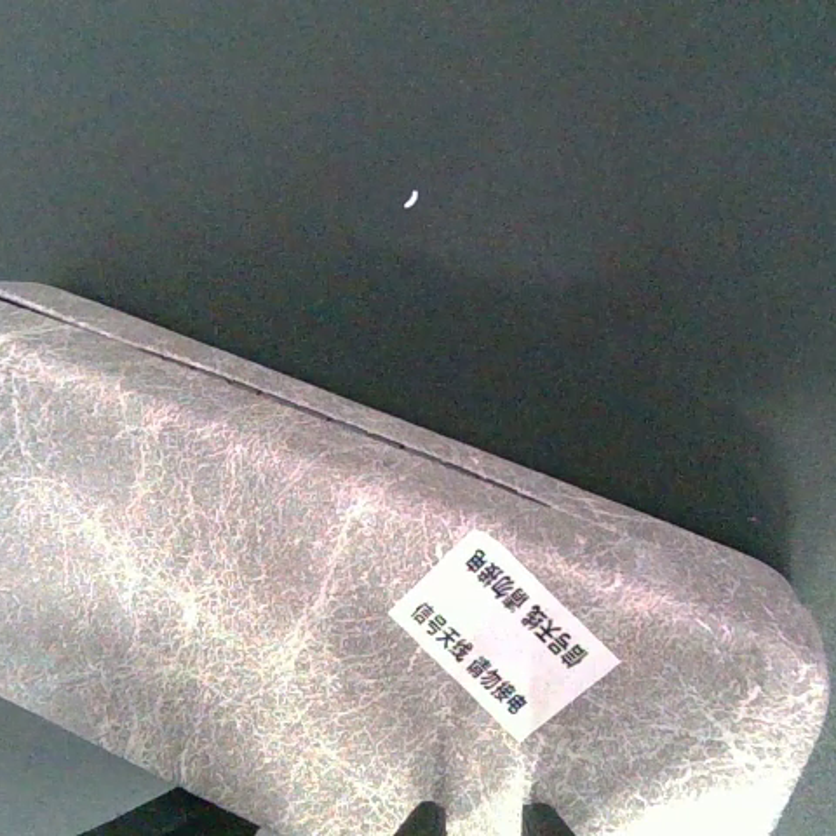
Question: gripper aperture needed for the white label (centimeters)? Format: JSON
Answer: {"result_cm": 2.6}

